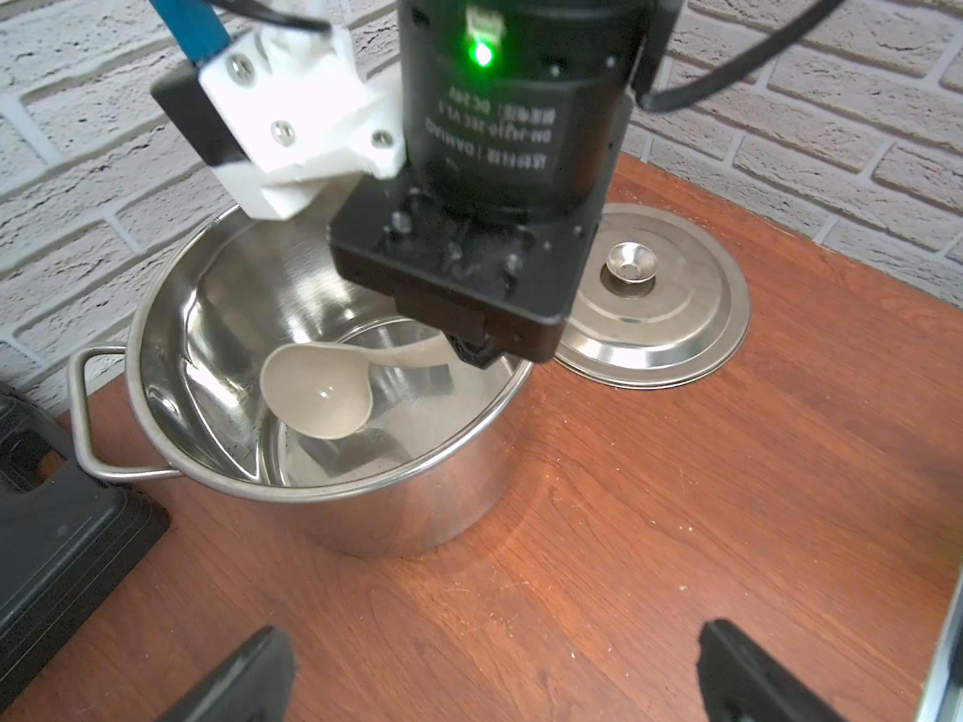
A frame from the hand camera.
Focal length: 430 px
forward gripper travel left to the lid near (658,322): 0.365 m
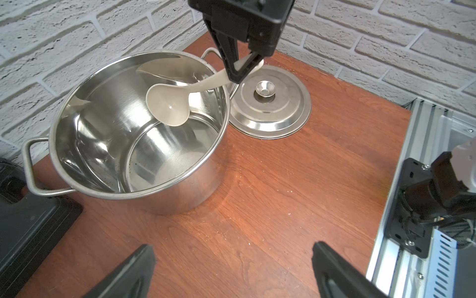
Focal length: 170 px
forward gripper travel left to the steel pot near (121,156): 0.262 m
